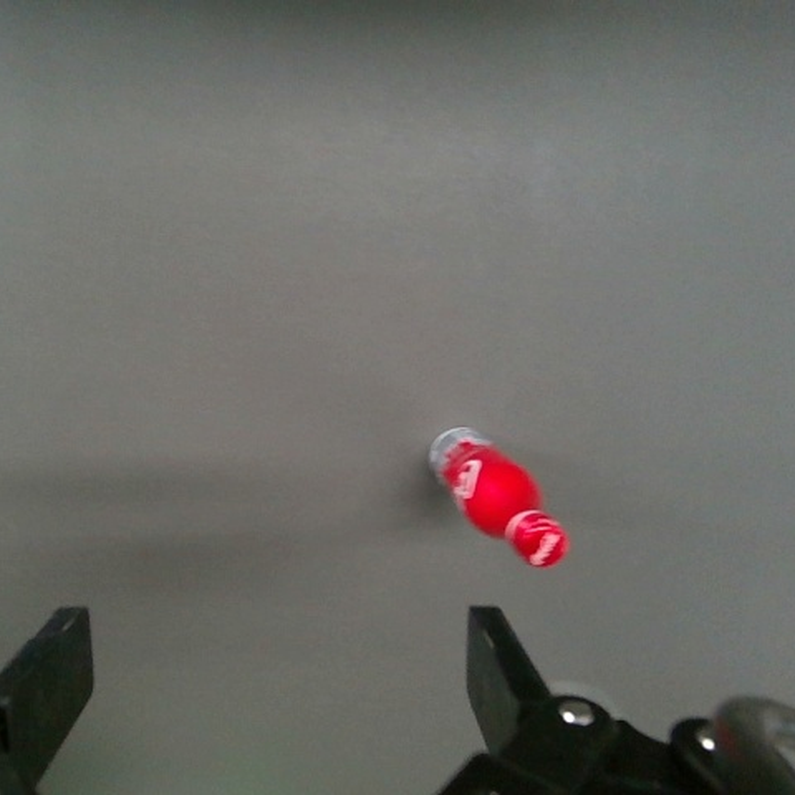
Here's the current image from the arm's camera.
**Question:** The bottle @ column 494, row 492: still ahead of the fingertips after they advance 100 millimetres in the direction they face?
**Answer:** yes

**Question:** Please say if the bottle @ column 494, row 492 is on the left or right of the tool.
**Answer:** Right, no doubt.

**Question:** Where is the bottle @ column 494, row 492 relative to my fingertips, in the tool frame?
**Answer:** It's 122 millimetres right, 37 millimetres down and 241 millimetres forward.

